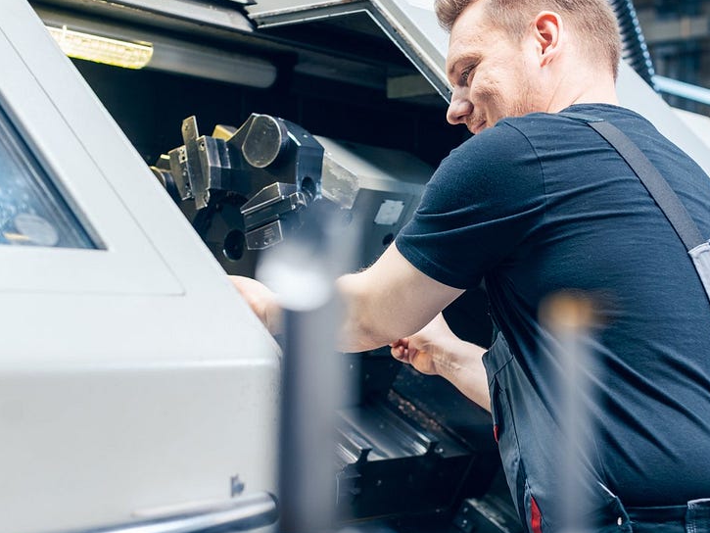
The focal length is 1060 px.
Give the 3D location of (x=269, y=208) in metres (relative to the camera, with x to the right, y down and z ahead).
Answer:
(-0.13, -0.09, 1.62)

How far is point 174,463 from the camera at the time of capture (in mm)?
861

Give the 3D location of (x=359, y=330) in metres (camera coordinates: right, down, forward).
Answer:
(0.01, 0.08, 1.30)

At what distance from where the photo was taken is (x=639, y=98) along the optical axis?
2174mm

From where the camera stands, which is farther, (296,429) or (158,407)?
(158,407)

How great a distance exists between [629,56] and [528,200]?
2.03 meters

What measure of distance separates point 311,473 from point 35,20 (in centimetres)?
85

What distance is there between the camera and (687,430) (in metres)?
1.13

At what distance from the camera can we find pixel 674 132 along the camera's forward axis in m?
2.20

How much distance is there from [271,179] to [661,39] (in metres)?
10.2

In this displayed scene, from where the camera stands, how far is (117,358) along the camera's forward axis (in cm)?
85

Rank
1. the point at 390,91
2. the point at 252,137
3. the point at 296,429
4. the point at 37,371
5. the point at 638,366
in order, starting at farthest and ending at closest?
the point at 390,91, the point at 252,137, the point at 638,366, the point at 37,371, the point at 296,429

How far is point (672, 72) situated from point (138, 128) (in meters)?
10.3

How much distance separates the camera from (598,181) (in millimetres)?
1193

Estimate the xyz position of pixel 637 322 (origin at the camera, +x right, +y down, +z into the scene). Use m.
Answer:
(0.31, 0.06, 1.16)

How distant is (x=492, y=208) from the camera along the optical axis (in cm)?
118

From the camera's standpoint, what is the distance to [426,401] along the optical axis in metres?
2.16

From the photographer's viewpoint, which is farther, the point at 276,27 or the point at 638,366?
the point at 276,27

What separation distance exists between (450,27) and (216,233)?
1.75 ft

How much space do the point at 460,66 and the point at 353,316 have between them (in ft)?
1.28

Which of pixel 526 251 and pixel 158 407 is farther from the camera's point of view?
pixel 526 251

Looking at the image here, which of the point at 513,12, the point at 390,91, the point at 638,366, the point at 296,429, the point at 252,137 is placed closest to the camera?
the point at 296,429

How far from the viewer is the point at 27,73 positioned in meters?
1.05
